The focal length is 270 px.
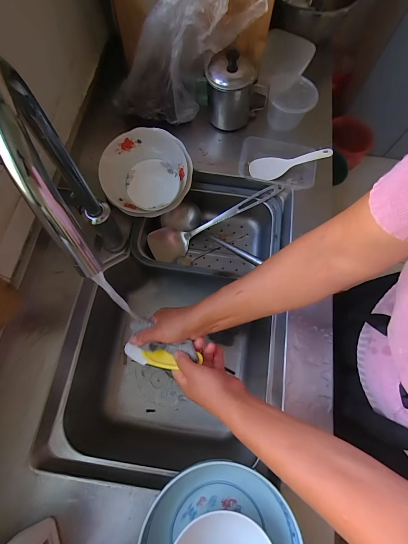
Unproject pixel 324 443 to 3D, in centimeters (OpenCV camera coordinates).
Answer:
(13.8, 19.8, 30.9)

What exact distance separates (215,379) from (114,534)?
0.307m

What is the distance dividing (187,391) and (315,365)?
0.827 ft

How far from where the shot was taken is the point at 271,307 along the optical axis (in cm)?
38.4

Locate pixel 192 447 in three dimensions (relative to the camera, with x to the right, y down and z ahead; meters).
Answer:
(-0.025, 0.385, 0.589)

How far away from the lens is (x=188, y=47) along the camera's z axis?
1.739 feet

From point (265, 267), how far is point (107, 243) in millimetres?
352

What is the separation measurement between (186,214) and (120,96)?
0.295 meters

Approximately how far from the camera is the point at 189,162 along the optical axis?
1.956 feet

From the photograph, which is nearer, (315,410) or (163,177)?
(315,410)

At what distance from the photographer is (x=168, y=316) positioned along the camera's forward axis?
432mm

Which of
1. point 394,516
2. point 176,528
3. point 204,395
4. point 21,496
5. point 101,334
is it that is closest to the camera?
point 394,516

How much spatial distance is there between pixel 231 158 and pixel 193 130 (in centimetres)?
11.7

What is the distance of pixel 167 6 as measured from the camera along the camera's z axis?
482 millimetres

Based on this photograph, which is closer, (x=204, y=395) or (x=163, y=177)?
(x=204, y=395)

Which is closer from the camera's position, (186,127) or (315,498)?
(315,498)

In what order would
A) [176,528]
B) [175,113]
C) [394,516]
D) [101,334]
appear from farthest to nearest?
[101,334]
[175,113]
[176,528]
[394,516]

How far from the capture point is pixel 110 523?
0.419 meters

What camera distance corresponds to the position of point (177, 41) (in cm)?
52.8

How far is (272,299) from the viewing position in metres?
0.376

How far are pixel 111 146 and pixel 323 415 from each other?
2.218 ft

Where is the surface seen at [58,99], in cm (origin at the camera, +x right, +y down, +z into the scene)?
(-46.7, -55.6, 87.1)

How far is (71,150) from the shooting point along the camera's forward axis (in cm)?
69.5
